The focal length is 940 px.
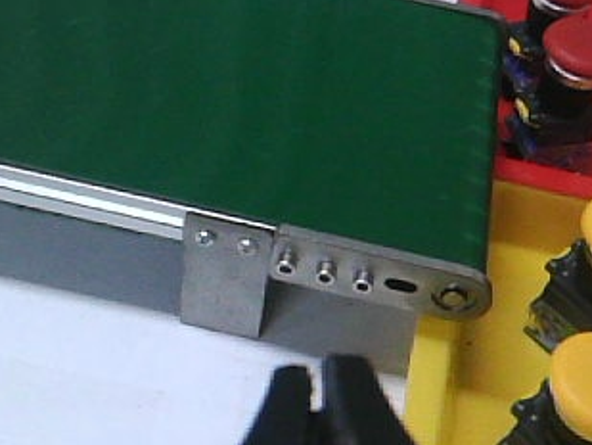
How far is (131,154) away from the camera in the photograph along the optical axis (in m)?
0.35

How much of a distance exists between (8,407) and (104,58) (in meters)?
0.14

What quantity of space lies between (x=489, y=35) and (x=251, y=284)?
0.530 ft

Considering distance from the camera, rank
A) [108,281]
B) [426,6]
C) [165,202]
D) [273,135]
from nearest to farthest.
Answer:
[165,202] < [273,135] < [108,281] < [426,6]

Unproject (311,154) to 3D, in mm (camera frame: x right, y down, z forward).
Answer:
(6, -26, 362)

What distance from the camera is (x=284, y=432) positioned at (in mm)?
94

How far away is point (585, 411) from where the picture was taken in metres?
0.29

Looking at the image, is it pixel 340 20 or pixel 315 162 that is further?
pixel 340 20

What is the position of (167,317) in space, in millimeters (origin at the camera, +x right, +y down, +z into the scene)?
(-53, 39, 392)

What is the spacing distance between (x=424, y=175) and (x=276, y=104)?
6.6cm

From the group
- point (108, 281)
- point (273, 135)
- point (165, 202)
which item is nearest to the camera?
point (165, 202)

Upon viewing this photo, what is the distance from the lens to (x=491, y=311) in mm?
408

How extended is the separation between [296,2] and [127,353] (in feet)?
0.56

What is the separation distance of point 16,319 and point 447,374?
0.563ft

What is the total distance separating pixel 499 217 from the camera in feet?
1.41

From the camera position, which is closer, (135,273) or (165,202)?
(165,202)

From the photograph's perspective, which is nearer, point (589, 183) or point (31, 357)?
point (31, 357)

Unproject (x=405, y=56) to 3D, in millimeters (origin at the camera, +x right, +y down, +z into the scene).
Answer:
(47, -72, 406)

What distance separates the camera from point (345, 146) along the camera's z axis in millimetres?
367

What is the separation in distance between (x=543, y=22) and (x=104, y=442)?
0.917 feet

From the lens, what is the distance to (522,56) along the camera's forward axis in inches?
18.36

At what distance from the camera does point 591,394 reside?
0.974ft

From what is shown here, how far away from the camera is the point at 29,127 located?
0.35 metres
